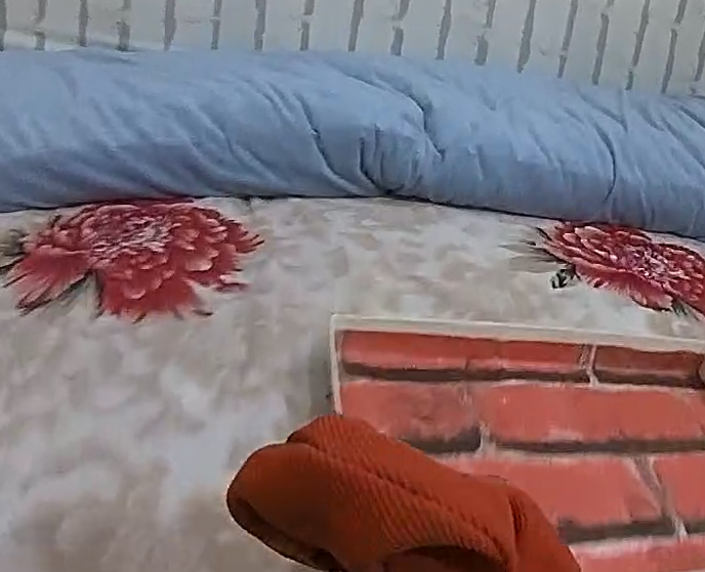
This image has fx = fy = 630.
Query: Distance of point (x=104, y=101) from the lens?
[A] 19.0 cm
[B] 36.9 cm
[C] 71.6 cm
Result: [C] 71.6 cm
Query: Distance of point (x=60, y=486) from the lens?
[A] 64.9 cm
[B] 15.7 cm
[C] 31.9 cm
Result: [C] 31.9 cm
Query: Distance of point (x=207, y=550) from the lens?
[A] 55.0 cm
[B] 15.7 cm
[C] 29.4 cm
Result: [C] 29.4 cm
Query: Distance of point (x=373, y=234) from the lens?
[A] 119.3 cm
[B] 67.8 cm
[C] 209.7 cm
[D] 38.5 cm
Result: [B] 67.8 cm
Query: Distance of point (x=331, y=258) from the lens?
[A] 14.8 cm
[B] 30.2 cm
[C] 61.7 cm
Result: [C] 61.7 cm
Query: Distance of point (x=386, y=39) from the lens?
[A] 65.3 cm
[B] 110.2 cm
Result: [B] 110.2 cm
